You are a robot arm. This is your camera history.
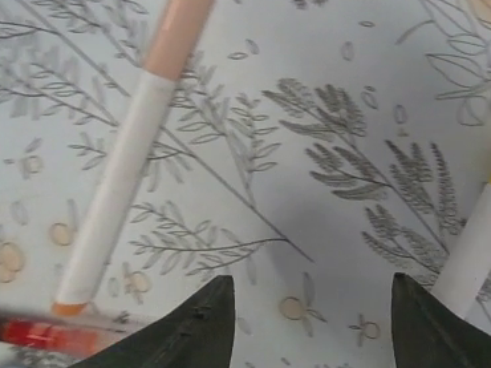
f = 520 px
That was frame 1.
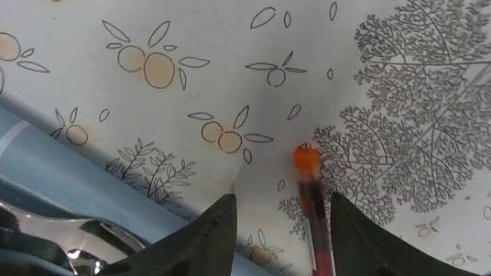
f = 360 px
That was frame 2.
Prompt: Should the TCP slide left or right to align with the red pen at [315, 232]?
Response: Right.

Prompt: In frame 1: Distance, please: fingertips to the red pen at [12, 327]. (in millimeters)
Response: 120 mm.

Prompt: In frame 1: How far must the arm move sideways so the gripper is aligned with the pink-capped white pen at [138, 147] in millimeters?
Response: Left by 59 mm.

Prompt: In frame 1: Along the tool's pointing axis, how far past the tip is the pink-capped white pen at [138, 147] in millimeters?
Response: 50 mm.

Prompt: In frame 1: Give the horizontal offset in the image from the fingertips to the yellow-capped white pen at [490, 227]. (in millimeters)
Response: Right by 54 mm.

